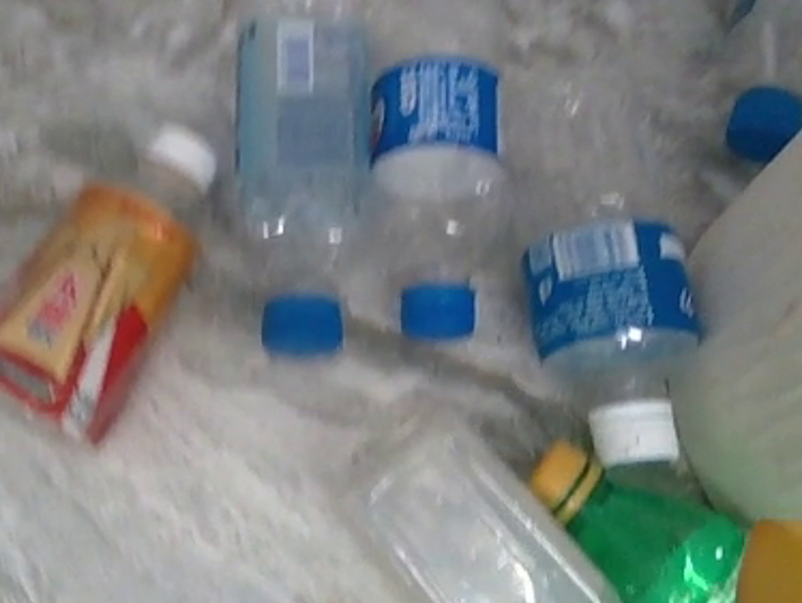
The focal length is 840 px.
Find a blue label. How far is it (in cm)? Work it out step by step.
Pixel: (607, 277)
Edge pixels: (531, 296), (686, 274)
Size in pixels = √((686 − 531)² + (296 − 274)²) = 157 px
Physical size ≈ 5.8 cm
Depth = focal length × physical size / size in pixels = 840 × 5.8 / 157 = 31.0 cm
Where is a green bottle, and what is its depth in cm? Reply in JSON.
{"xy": [670, 554], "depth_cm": 28.8}
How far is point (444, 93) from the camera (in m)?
0.346
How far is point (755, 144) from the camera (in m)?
0.377
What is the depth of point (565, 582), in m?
0.282
